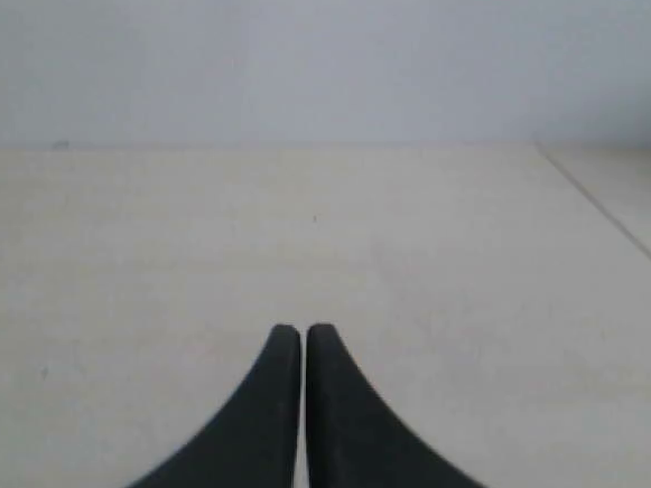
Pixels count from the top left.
The table at (610,219) appears at a camera distance of 53.0 centimetres.
The estimated distance from the table at (610,219) to point (115,73) is 52.8 centimetres.
The estimated depth of point (43,63) from the camera is 58.3 centimetres.
